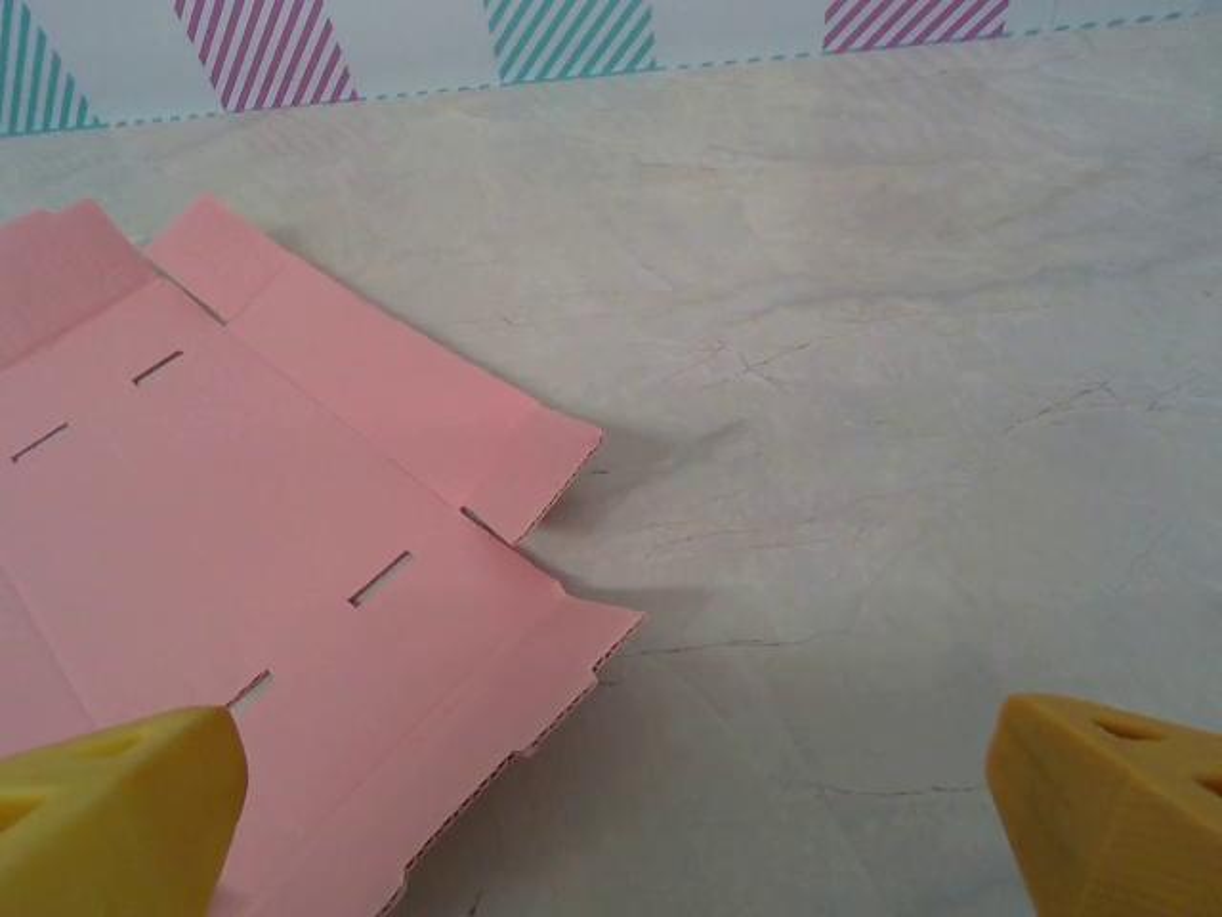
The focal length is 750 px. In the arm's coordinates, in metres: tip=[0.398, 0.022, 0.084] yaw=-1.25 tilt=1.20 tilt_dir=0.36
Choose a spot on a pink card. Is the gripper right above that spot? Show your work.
Pink card: pixel (243, 486)
Spot straight below the gripper: (656, 886)
Error right in the image ≈ -0.122 m
Error up in the image ≈ 0.113 m
Image right, in the arm's axes = (cos(yaw), sin(yaw)) = (cos(-1.25), sin(-1.25)) = (0.315, -0.949)
Image up, in the arm's axes = (-sin(yaw), cos(yaw)) = (0.949, 0.315)
Move = error right × image right + error up × image up = -0.122 × (0.315, -0.949) + 0.113 × (0.949, 0.315) = (0.069, 0.151) m
Target = tip + move = (0.398, 0.022) + (0.069, 0.151) = (0.467, 0.173) m
Length of the move = √(0.069² + 0.151²) = 0.166 m
Lined up (within 0.02 m)? 0.166 ≥ 0.02, so no
